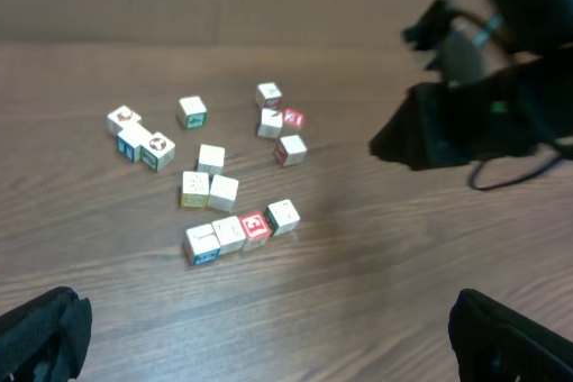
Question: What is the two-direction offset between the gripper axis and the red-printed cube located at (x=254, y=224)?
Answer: Left by 0.3 cm / down by 15.5 cm.

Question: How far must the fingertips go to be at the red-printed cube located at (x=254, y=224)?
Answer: About 32.0 cm.

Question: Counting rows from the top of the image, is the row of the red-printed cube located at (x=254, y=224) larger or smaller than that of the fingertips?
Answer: Smaller.

